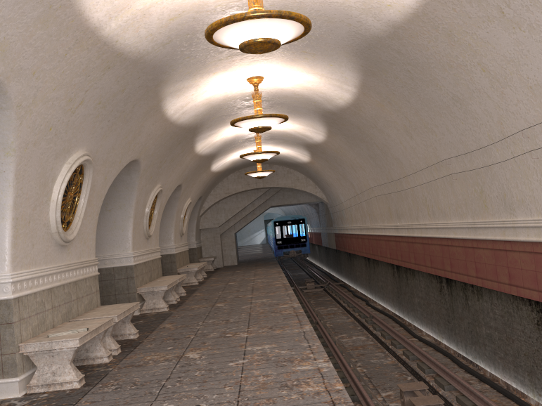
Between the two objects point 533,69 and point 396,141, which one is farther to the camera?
point 396,141

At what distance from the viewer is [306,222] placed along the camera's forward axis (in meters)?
37.8

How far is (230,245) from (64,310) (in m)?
19.5

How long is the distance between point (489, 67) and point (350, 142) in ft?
25.4

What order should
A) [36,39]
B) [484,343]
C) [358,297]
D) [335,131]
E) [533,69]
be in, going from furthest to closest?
[358,297] → [335,131] → [484,343] → [533,69] → [36,39]

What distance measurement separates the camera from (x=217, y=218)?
25.8 m

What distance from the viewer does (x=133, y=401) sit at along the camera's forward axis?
222 inches

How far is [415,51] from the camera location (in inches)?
291

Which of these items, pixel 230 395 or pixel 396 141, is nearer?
pixel 230 395

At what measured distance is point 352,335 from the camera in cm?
1400

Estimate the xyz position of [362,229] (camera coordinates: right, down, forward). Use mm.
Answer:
(2724, 783, 18566)

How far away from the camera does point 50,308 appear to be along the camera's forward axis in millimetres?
7400

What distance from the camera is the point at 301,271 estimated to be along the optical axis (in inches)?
1384

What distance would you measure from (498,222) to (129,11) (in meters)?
5.10

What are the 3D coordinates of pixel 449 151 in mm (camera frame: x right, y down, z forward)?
(2571, -745, 8927)

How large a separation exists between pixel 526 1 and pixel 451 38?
1.49 metres

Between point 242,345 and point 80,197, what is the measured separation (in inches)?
117

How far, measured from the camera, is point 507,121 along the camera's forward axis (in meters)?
6.75

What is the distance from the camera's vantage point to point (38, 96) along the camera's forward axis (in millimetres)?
5978

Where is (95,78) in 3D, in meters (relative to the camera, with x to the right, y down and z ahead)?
(-1.95, -1.39, 6.93)

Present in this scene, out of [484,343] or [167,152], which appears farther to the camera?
[167,152]

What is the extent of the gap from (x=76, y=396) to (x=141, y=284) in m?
6.95

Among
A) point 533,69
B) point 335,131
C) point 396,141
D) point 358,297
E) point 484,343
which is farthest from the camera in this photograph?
point 358,297
